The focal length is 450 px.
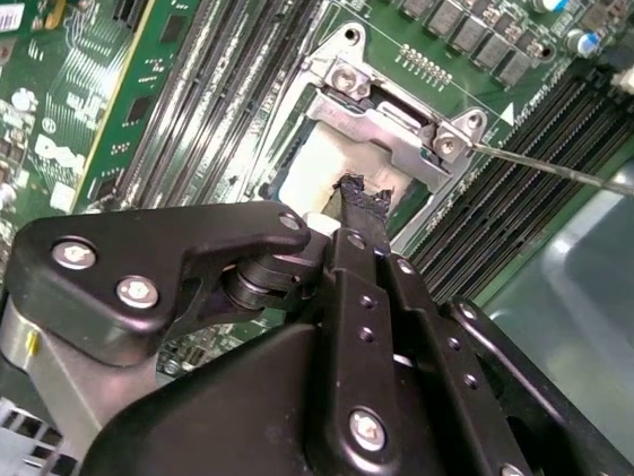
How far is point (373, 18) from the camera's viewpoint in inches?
6.05

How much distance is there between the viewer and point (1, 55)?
0.136 meters

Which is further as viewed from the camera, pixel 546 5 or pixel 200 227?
pixel 546 5

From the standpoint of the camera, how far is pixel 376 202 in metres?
0.158

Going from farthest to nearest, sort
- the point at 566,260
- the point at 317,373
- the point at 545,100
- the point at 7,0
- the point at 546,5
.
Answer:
the point at 566,260 → the point at 545,100 → the point at 546,5 → the point at 7,0 → the point at 317,373

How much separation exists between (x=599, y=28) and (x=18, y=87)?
20.9 centimetres

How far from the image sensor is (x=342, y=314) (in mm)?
84

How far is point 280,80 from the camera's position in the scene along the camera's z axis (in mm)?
162

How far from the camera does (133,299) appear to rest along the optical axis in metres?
0.069

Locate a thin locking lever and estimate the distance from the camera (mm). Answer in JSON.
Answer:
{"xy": [546, 166], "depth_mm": 132}

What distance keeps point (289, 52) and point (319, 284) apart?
88 millimetres

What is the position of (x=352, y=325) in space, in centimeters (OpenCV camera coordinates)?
(0.6, 1.6, 8.3)

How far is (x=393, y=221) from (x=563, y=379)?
8.6 cm

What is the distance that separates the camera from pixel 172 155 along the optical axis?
17.5cm

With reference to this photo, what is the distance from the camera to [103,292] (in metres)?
0.067

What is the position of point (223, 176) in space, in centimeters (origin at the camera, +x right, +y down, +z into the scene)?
(-3.8, -2.4, 18.0)

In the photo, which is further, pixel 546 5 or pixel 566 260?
pixel 566 260

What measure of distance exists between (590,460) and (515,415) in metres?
0.019
